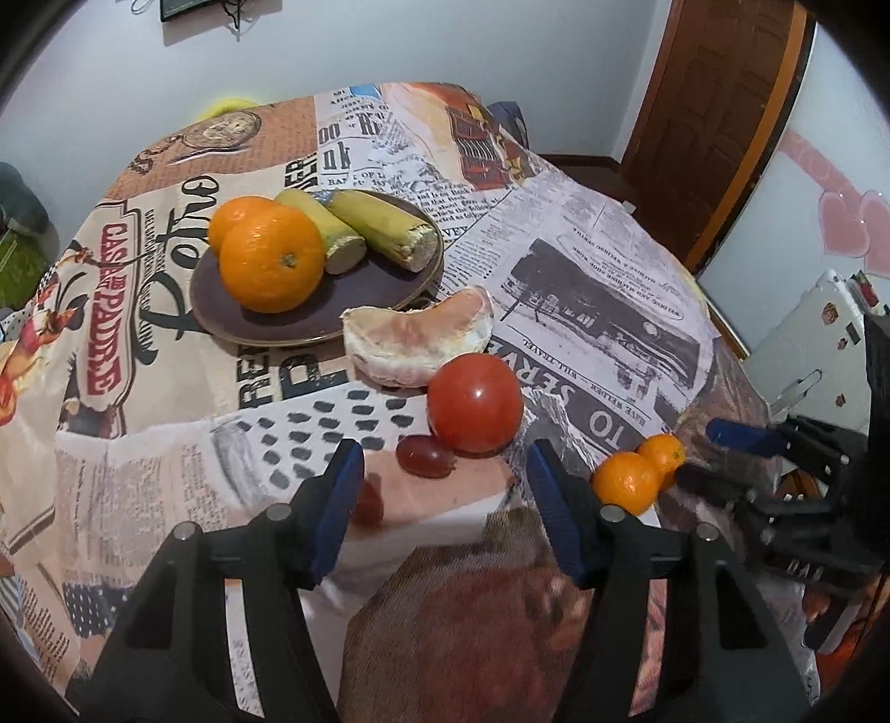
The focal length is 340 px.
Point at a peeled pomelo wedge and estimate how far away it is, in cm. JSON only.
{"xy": [414, 342], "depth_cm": 17.8}
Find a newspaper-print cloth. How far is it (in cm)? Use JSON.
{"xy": [584, 290], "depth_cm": 25.3}
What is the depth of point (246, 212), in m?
0.19
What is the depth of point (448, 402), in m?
0.15
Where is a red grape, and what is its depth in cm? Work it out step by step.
Location: (425, 455)
Edges: (395, 451), (455, 461)
Apparent size = √((455 − 395)² + (461 − 451)²) = 61 px
Real size ≈ 2.9 cm
Depth = focal length × real size / apparent size = 340 × 2.9 / 61 = 16.2 cm
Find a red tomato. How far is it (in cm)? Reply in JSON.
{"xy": [475, 402], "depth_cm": 14.7}
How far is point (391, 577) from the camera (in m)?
0.13
